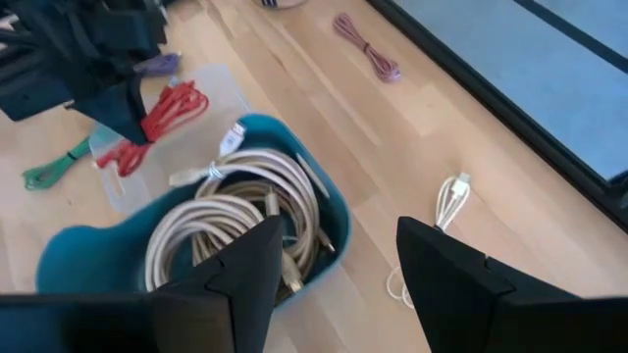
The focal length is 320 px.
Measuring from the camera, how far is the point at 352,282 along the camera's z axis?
1.224ft

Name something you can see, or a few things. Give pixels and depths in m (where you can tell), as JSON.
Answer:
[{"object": "red cable", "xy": [173, 111]}, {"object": "bin", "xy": [73, 249], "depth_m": 0.319}]

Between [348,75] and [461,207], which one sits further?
[348,75]

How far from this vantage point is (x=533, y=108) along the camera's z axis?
1350 millimetres

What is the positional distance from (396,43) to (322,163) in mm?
237

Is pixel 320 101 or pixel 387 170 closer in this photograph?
pixel 387 170

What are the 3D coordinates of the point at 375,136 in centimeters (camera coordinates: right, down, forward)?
(8.8, -5.4, 44.6)

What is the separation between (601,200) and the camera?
1.189 feet

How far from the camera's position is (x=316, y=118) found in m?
0.469

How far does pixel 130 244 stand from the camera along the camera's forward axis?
377mm

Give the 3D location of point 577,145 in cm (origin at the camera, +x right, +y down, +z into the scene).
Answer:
(105.7, -11.9, 125.8)

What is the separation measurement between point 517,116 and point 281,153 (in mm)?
314

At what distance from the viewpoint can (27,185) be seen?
1.564ft

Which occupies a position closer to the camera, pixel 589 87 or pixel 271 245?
pixel 271 245

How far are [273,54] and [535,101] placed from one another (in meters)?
1.327

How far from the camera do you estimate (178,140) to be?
48.1 cm

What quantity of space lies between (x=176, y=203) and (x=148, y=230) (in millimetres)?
49

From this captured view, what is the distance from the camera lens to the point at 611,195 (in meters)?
0.355
